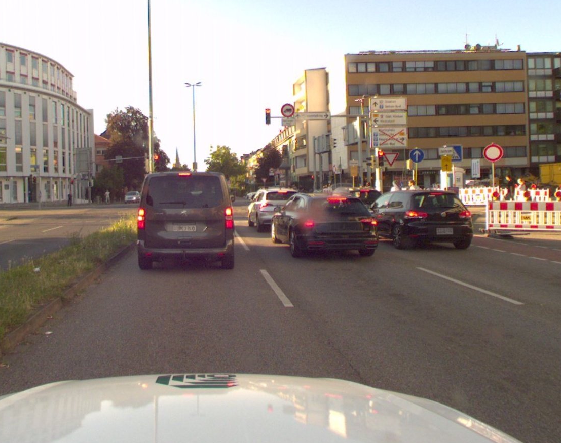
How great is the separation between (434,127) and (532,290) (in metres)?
62.8

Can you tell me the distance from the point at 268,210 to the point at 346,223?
22.3 feet

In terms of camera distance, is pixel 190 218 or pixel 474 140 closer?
pixel 190 218

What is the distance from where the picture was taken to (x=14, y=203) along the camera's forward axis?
6085 cm

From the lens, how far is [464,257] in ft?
37.4

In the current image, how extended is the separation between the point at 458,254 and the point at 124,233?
28.1ft

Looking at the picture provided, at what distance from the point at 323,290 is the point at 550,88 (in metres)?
73.3

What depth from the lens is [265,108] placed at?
26.1 m

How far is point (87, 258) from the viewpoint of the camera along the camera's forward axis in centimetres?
911

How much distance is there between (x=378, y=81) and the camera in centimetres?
6516

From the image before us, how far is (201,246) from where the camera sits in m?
8.94

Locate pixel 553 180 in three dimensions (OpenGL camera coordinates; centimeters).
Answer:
(2127, 347, -4440)

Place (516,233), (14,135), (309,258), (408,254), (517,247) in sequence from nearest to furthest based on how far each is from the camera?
(309,258)
(408,254)
(517,247)
(516,233)
(14,135)

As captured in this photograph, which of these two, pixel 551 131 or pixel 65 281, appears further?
pixel 551 131

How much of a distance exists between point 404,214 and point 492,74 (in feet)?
207

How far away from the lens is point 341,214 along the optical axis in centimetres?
1066

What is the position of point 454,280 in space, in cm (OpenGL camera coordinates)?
(265, -90, -860)

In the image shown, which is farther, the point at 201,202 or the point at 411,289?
the point at 201,202

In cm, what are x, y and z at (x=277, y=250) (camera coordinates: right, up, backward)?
(-20, -70, -1245)

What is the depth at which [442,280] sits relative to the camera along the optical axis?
8.62 metres

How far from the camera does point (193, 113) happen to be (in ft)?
191

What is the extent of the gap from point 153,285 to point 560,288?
237 inches

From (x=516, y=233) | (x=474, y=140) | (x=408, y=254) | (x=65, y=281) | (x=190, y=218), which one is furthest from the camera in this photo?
(x=474, y=140)
